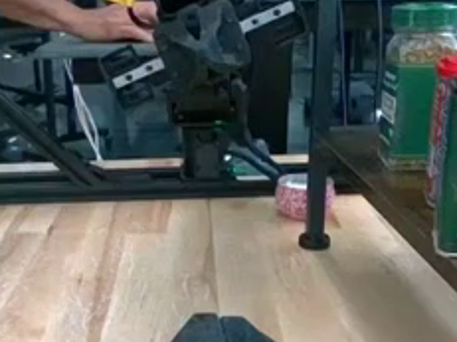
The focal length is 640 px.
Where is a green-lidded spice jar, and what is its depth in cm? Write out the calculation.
Position in the image: (428, 22)
Edge pixels: (408, 169), (430, 2)
Size in the image = sqrt((430 - 408)^2 + (169 - 2)^2) = 168 px
True size: about 10.7 cm
Distance = focal length * true size / size in the image = 640 * 10.7 / 168 = 40.8 cm
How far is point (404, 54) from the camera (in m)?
0.414
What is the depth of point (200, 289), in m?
0.542
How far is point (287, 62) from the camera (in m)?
1.084
